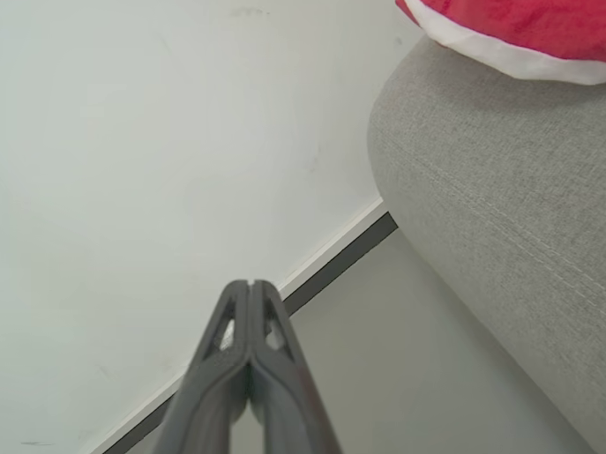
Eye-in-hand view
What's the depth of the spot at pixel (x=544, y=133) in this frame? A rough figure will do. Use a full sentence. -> Looking through the camera, the spot at pixel (x=544, y=133) is about 243 mm away.
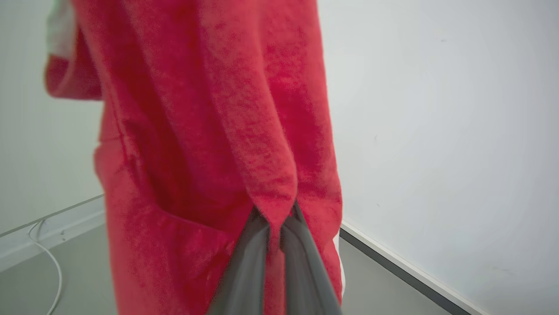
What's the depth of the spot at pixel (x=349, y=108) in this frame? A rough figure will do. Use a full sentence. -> Looking through the camera, the spot at pixel (x=349, y=108) is about 505 mm away.
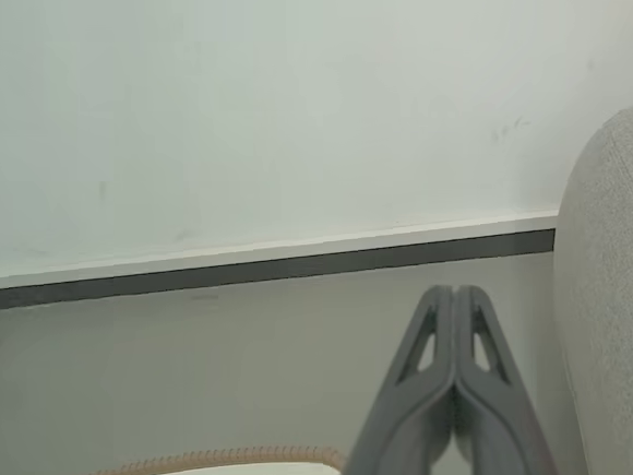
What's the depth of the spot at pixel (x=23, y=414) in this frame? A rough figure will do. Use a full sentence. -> Looking through the camera, the spot at pixel (x=23, y=414) is about 809 mm away.
